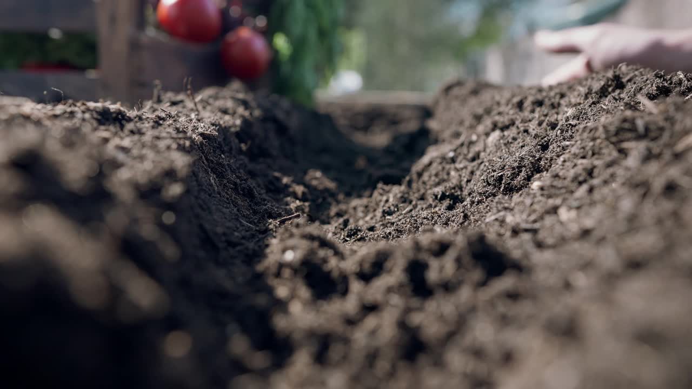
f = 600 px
> open gripper how much for the red tomato near <246, 53>?
(1) 6.2 cm (2) 9.6 cm
1
